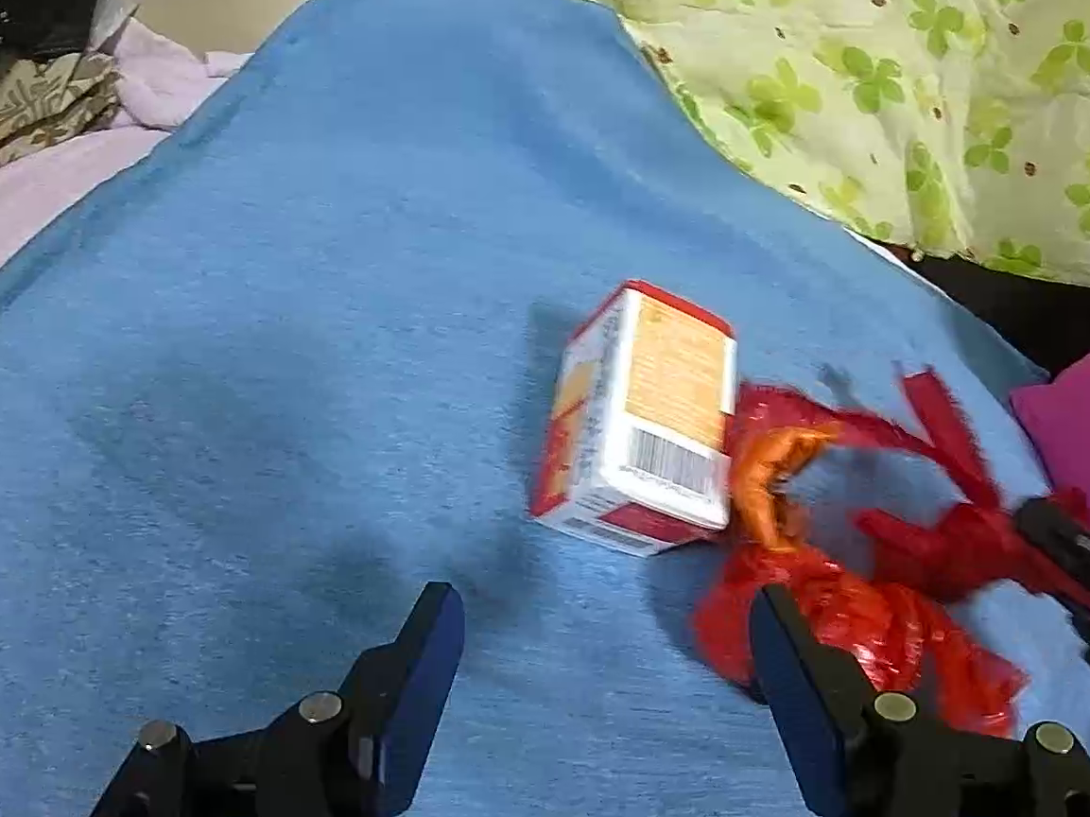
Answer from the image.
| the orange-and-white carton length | 9.1cm |
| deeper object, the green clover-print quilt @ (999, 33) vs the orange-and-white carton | the green clover-print quilt |
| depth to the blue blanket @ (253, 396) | 17.1cm |
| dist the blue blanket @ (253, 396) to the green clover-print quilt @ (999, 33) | 95.5cm |
